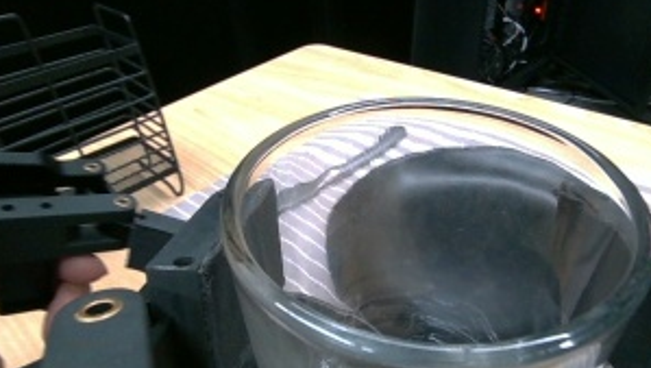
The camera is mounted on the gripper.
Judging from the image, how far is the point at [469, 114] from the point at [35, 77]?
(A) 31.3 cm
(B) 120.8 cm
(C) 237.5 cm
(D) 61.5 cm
(A)
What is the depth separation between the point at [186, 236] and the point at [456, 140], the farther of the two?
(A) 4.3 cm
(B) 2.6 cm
(B)
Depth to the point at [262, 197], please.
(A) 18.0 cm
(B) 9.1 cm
(B)
